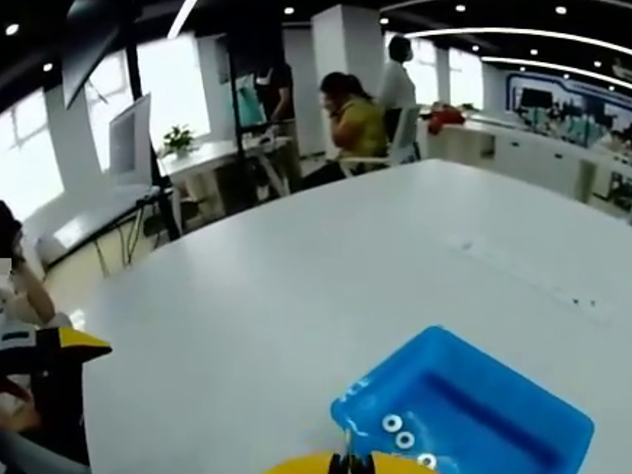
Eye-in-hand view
The surface at x=532, y=318 has a depth from the camera of 293 millimeters.
Straight-line distance, the surface at x=377, y=297 to the surface at x=152, y=389: 291 millimeters.
Comparing the surface at x=296, y=341 and the surface at x=397, y=151, the more distant object is the surface at x=397, y=151.
Looking through the camera, the surface at x=377, y=297 is about 370 millimeters away.
The direct distance between the surface at x=296, y=341 and the surface at x=532, y=318 works out to 285 millimeters.
